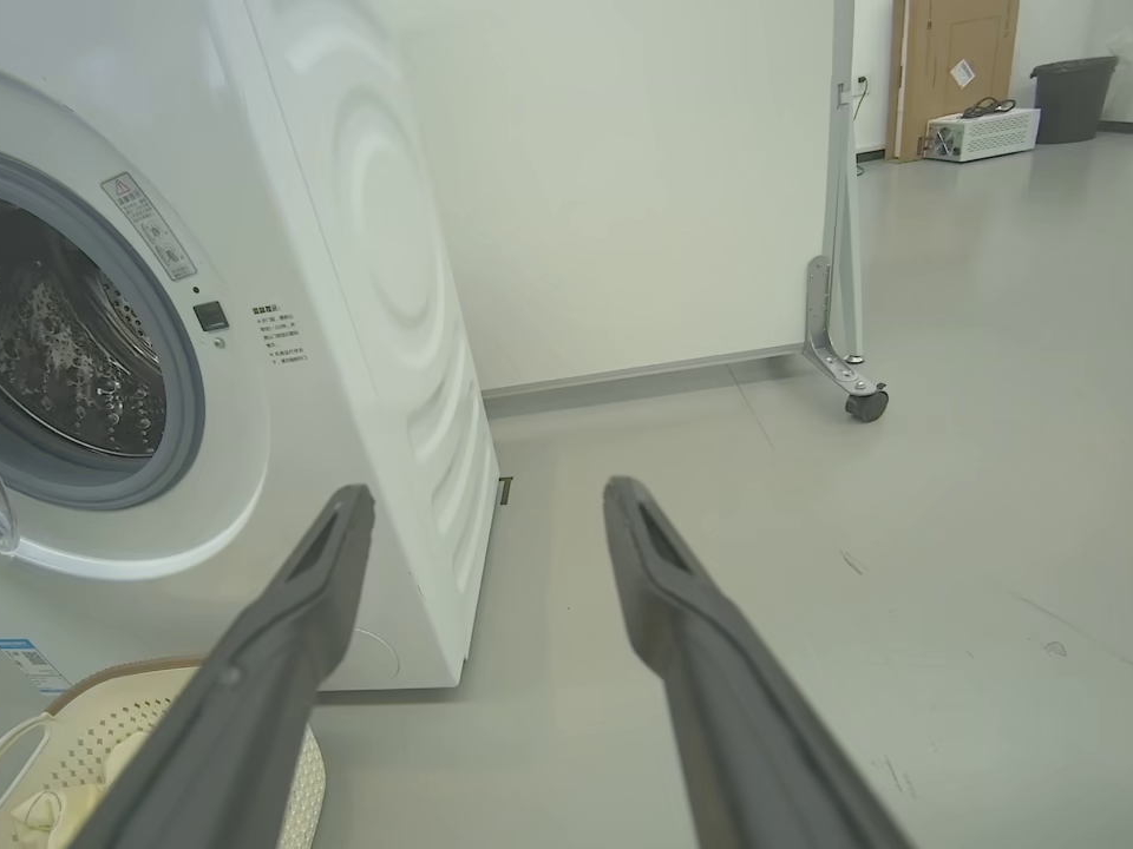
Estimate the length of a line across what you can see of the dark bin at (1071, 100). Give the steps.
Real size ≈ 27.5 cm
Endpoints: (1035, 104), (1105, 97)
Apparent size = √((1105 − 1035)² + (104 − 97)²) = 70 px
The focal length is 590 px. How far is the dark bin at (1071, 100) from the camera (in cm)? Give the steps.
Depth = focal length × real size ÷ apparent size = 590 × 27.5 ÷ 70 = 231.8 cm
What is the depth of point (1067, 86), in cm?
225.6
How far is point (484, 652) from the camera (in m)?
0.688
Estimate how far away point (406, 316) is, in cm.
58.6
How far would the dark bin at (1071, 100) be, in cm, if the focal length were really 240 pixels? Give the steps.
Depth = focal length × real size ÷ apparent size = 240 × 27.5 ÷ 70 = 94.3 cm
